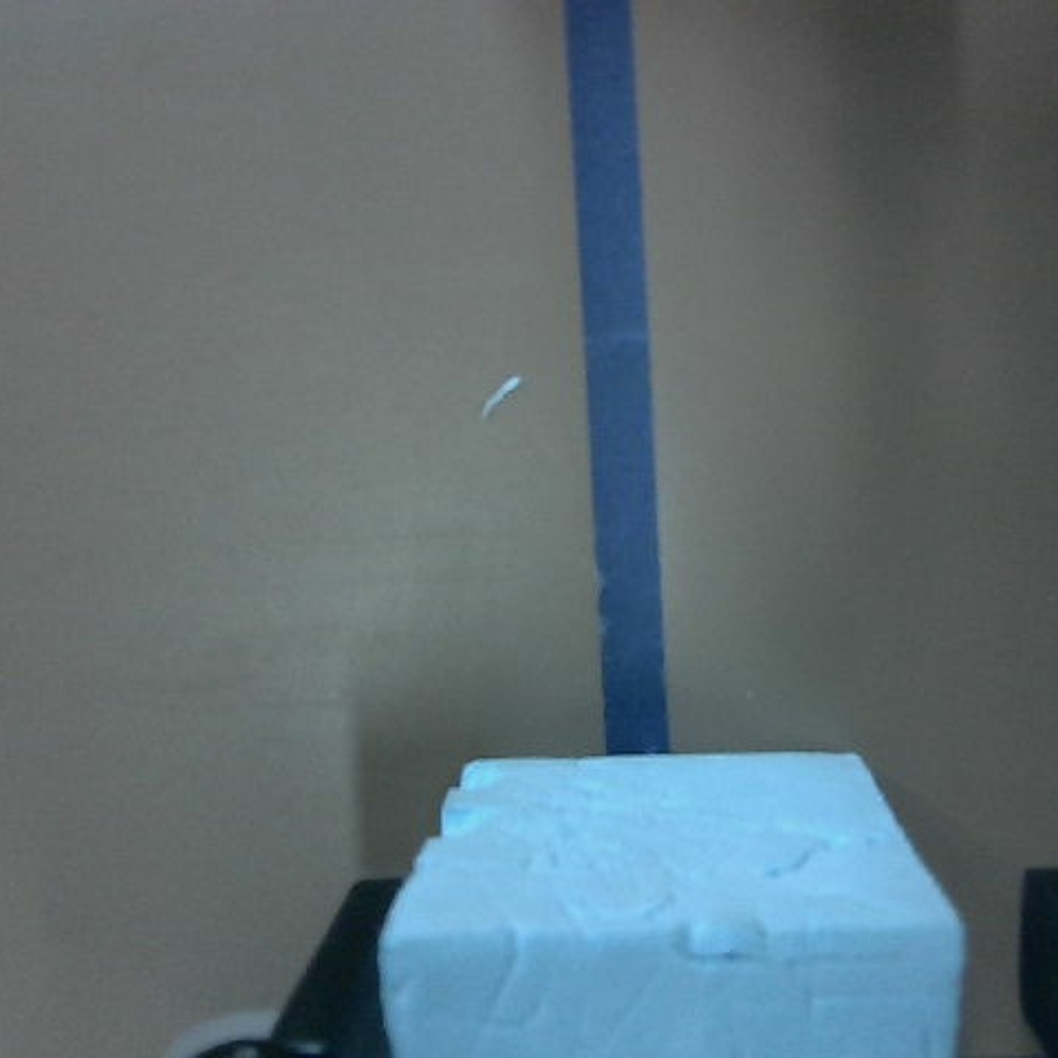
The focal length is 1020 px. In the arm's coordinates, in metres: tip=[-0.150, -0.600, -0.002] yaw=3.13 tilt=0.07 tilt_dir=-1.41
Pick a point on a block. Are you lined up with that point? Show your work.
Block: at (724, 904)
Going straight down, the gripper lands at: (708, 893)
Offset right in the picture ≈ -0.001 m
Offset up in the picture ≈ 0.021 m
Picture right, in the arm's axes = (cos(yaw), sin(yaw)) = (cos(3.13), sin(3.13)) = (-1.000, 0.012)
Picture up, in the arm's axes = (-sin(yaw), cos(yaw)) = (-0.012, -1.000)
Move = offset right × picture right + offset up × picture up = -0.001 × (-1.000, 0.012) + 0.021 × (-0.012, -1.000) = (0.001, -0.021) m
Goal = tip + move = (-0.150, -0.600) + (0.001, -0.021) = (-0.149, -0.621) m
Distance to move = √(0.001² + (-0.021)²) = 0.021 m
Lined up (within 0.02 m)? 0.021 ≥ 0.02, so no
